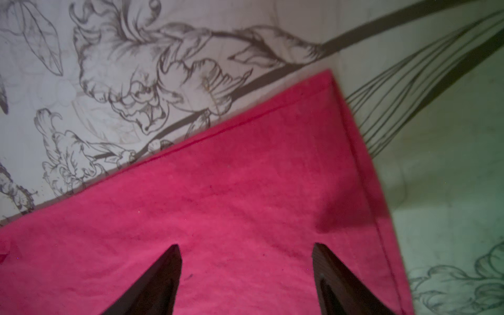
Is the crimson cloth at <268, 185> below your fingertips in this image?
no
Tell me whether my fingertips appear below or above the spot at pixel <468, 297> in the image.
above
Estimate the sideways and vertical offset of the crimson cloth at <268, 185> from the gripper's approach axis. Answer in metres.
right by 0.011 metres; up by 0.027 metres
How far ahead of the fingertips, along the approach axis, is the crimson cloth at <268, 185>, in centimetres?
2.2 centimetres
